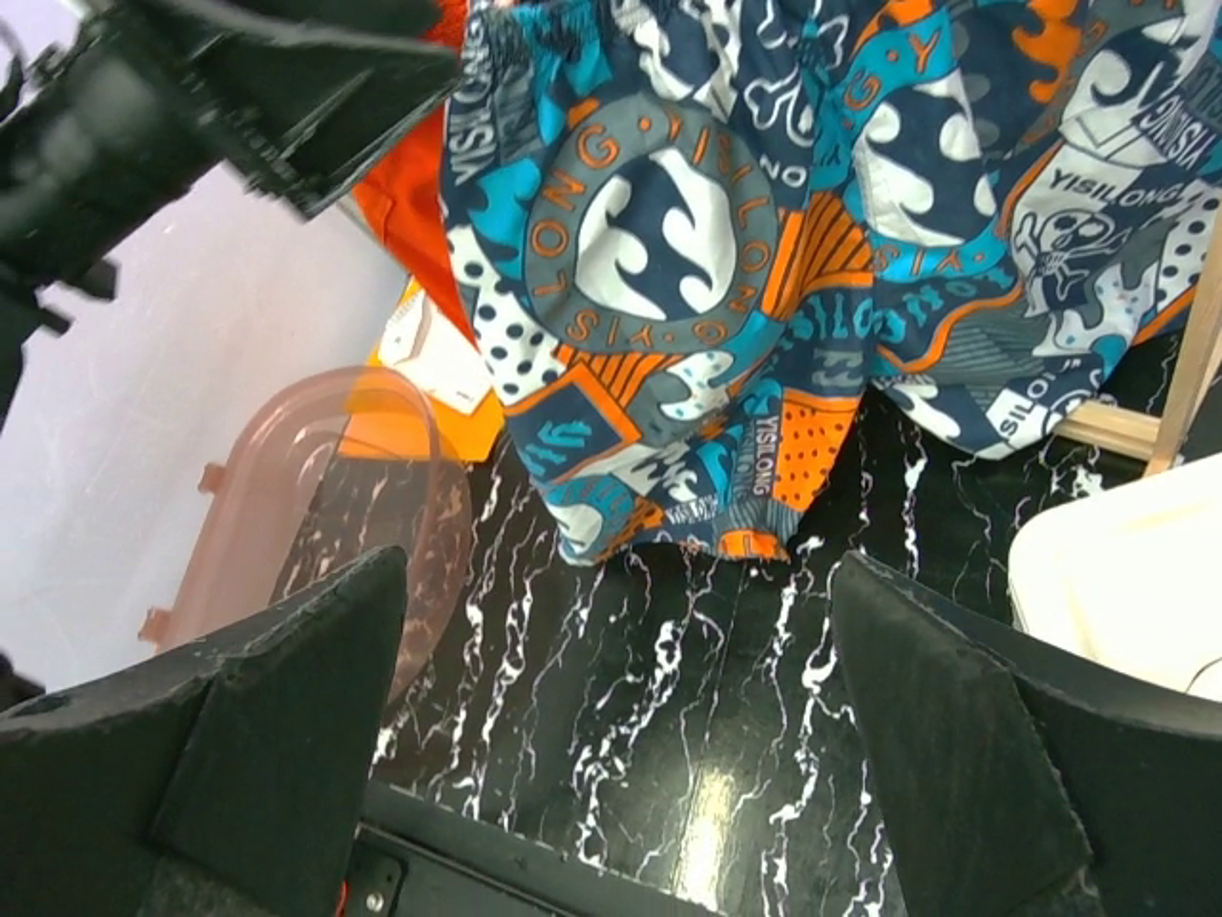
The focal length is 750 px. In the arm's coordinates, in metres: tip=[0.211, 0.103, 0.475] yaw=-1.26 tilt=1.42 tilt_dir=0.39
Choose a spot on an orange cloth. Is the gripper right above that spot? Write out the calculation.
Orange cloth: at (396, 195)
Going straight down, the gripper lands at: (923, 800)
Gap right in the picture ~ -0.173 m
Gap up in the picture ~ 0.281 m
Picture right, in the arm's axes = (cos(yaw), sin(yaw)) = (cos(-1.26), sin(-1.26)) = (0.306, -0.952)
Picture up, in the arm's axes = (-sin(yaw), cos(yaw)) = (0.952, 0.306)
Move = gap right * picture right + gap up * picture up = -0.173 * (0.306, -0.952) + 0.281 * (0.952, 0.306) = (0.215, 0.251) m
Goal = tip + move = (0.211, 0.103) + (0.215, 0.251) = (0.426, 0.354) m
Distance to move = sqrt(0.215**2 + 0.251**2) = 0.330 m
Lined up (within 0.02 m)? 0.330 >= 0.02, so no
